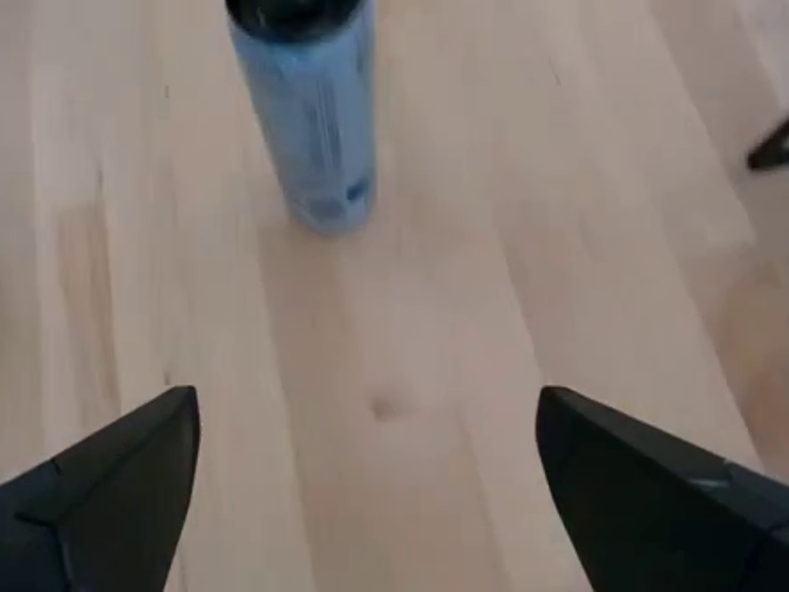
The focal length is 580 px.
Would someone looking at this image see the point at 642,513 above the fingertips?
Nope.
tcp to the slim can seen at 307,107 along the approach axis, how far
16.1 centimetres from the fingertips.
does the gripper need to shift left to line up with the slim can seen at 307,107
yep
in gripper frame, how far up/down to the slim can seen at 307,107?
Move the gripper 5.5 centimetres up.
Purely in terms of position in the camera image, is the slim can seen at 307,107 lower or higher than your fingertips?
In the camera image, the slim can seen at 307,107 appears higher than the fingertips.
